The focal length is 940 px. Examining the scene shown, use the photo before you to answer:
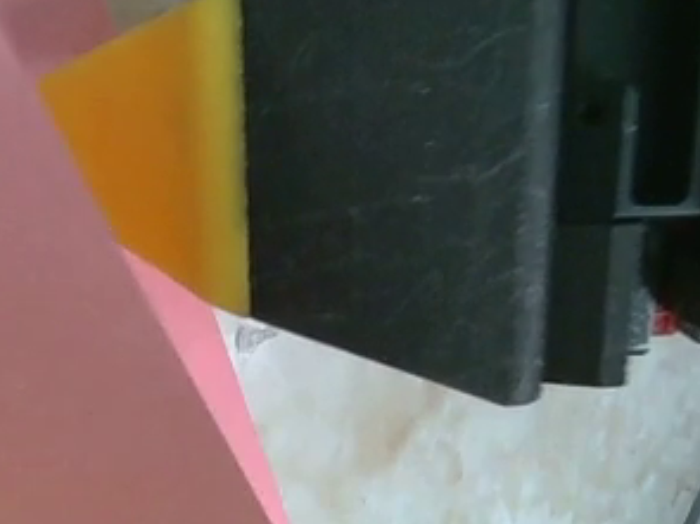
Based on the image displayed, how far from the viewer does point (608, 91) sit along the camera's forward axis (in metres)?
0.099

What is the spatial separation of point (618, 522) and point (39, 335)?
33.3 cm

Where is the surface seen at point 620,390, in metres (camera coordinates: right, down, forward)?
(0.105, 0.051, 0.378)

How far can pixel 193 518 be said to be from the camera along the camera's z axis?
3.37 inches

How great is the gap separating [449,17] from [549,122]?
0.046 ft

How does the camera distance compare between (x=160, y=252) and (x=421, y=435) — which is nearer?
(x=160, y=252)

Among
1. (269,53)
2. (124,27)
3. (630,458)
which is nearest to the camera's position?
(269,53)

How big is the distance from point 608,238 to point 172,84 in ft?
0.158

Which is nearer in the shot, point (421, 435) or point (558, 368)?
point (558, 368)

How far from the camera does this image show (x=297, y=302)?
0.317 feet

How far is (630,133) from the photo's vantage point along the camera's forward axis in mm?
99

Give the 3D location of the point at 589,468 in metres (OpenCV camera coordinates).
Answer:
(0.087, 0.076, 0.352)

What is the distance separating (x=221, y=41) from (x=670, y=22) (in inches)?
1.74

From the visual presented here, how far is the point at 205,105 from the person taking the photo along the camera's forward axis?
0.292ft

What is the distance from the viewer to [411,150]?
94 millimetres

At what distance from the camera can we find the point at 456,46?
0.305 ft

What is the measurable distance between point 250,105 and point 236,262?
0.015 m

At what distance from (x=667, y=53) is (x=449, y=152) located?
0.024m

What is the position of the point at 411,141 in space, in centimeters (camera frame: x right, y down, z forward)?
(0.6, -1.2, 9.4)

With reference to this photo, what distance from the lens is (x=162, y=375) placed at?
8.4cm

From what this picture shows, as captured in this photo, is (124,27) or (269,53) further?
(124,27)

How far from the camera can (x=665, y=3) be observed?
97mm

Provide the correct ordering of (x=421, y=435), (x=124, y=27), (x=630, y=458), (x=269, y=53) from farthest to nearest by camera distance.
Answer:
1. (x=630, y=458)
2. (x=421, y=435)
3. (x=124, y=27)
4. (x=269, y=53)
